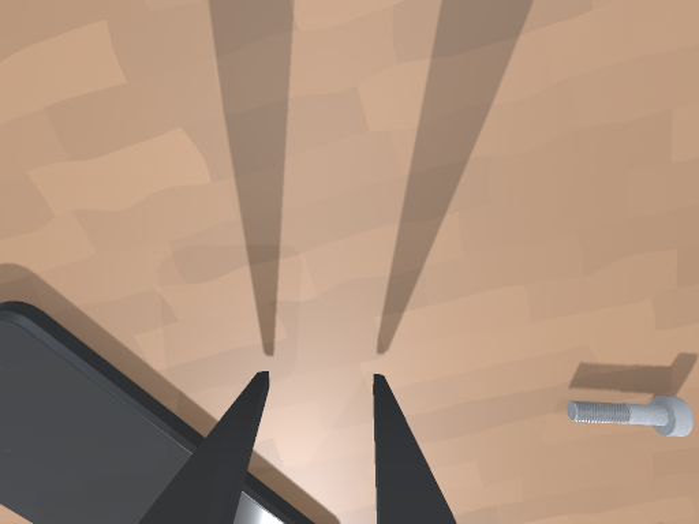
Tell me the distance from the viewpoint to the phone located at [90, 434]. A rough figure will do. ~137 millimetres
How far does the bolt located at [658, 414] lie from the point of view of this shot? A rough figure will do. ~134 millimetres
I want to know how far the surface at [478, 292] is from the camera. A rough figure will do. ~126 millimetres
From the camera's point of view, is the surface at [504, 414] or the surface at [531, 210] farther away? The surface at [504, 414]
Report the depth value at the surface at [575, 382]. A rough figure will do. ~139 millimetres
Is distance camera to the surface at [675, 313] smaller than 200 millimetres? Yes or no? Yes
The surface at [447, 426] is less than 360 millimetres from camera, true? Yes or no? Yes
Please tell me the depth of the surface at [14, 388] as seen from the camera. A rough figure will do. ~130 millimetres
